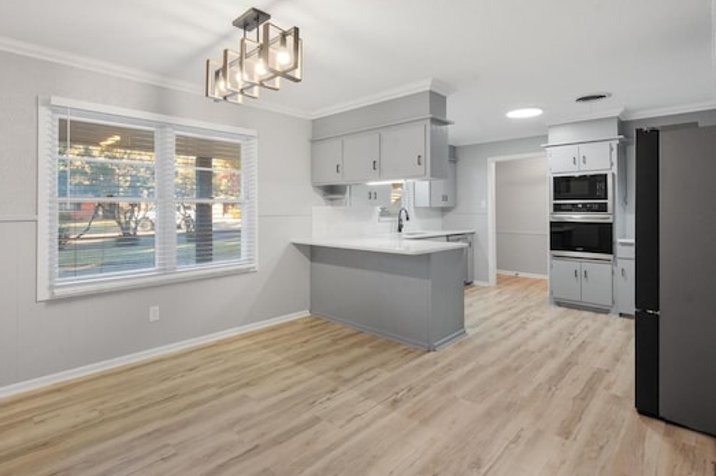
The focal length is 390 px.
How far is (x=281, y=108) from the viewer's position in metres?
4.29

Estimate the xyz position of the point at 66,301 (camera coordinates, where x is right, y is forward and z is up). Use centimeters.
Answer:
(-226, 294, -49)

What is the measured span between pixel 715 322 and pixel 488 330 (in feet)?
6.97

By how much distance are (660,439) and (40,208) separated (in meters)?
4.32

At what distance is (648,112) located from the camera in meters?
4.77

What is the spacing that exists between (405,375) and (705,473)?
1725mm

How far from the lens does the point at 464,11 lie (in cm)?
228

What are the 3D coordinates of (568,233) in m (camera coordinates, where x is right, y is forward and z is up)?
(2.76, 5.17, 0.08)

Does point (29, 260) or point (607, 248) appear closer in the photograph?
point (29, 260)

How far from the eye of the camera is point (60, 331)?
9.59 ft

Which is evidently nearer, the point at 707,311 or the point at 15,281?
the point at 707,311

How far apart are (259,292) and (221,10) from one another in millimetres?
2800

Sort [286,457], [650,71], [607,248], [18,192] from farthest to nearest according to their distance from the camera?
[607,248] > [650,71] > [18,192] > [286,457]

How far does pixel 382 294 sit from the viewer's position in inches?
156

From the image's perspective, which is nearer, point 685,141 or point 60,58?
point 685,141

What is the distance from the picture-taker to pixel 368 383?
297cm

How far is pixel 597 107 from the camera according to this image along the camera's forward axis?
4536 millimetres

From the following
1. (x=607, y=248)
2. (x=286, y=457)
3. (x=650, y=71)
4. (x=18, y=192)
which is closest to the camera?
(x=286, y=457)

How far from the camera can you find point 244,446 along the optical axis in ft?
7.24

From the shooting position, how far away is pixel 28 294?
276 centimetres

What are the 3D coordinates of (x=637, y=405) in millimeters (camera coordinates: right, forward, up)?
(1779, 2589, -1064)

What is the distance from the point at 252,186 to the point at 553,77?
3100 mm

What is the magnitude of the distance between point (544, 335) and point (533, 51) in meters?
2.78
